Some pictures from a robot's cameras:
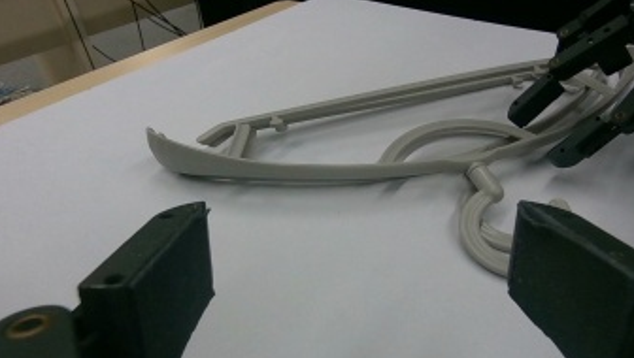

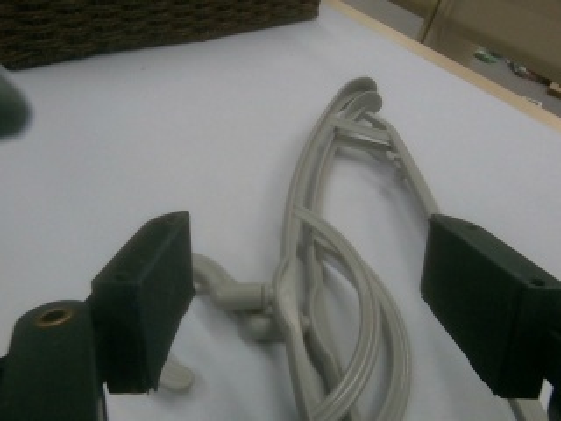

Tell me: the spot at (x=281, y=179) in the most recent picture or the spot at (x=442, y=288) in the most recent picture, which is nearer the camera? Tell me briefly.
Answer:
The spot at (x=442, y=288) in the most recent picture is closer to the camera.
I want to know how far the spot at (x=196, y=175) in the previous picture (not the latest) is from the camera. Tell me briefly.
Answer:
It's about 304 mm away.
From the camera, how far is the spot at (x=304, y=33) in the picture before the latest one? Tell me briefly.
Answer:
Approximately 524 mm.
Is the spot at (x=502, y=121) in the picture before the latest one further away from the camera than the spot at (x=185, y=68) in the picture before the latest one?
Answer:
No
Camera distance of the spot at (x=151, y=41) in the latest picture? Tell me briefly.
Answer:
I'd say 369 mm.
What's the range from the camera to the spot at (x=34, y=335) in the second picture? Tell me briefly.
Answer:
Its depth is about 58 mm.
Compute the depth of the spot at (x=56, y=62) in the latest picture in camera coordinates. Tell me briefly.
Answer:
Roughly 329 mm.
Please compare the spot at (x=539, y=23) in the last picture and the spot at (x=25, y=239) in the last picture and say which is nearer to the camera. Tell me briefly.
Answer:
The spot at (x=25, y=239) in the last picture is nearer.
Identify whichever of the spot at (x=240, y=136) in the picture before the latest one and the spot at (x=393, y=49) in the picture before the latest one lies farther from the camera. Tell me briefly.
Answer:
The spot at (x=393, y=49) in the picture before the latest one sits farther back.
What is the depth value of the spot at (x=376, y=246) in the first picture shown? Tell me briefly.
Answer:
Roughly 242 mm from the viewpoint.
